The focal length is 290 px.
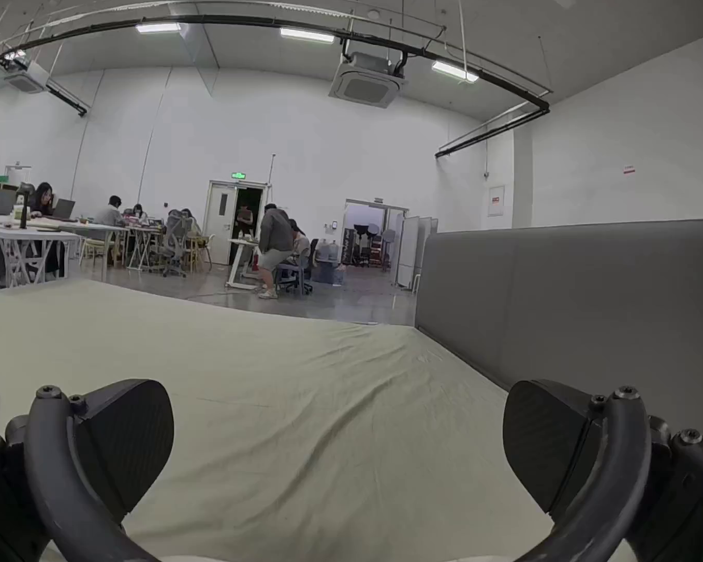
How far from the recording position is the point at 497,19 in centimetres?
343.4

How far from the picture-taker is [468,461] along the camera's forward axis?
19.37 inches

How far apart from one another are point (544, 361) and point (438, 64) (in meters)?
6.898

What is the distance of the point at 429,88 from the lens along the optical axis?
6.507 meters

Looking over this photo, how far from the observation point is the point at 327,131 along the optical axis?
6862 millimetres

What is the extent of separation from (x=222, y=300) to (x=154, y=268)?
6.256ft

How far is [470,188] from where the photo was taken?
792.3 centimetres

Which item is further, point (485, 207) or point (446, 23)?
point (485, 207)

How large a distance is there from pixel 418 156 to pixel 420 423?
7.972m

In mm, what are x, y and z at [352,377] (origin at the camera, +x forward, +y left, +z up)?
(863, -6, -292)

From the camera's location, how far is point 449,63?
335.3cm

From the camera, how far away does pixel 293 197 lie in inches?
272.44

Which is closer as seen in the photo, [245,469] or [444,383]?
[245,469]

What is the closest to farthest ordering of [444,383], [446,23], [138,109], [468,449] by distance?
[468,449] < [444,383] < [446,23] < [138,109]

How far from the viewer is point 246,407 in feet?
1.984

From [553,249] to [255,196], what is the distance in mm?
7026

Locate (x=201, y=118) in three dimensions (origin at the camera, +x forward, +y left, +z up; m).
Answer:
(6.060, 3.847, 4.054)

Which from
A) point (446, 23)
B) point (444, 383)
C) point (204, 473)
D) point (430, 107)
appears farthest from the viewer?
point (430, 107)

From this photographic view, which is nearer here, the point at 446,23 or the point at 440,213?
the point at 446,23

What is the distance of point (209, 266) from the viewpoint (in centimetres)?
631.1

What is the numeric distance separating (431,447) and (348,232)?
7640mm

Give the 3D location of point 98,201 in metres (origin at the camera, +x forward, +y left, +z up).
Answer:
(5.661, 6.731, 1.858)

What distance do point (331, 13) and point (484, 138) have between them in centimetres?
437.1
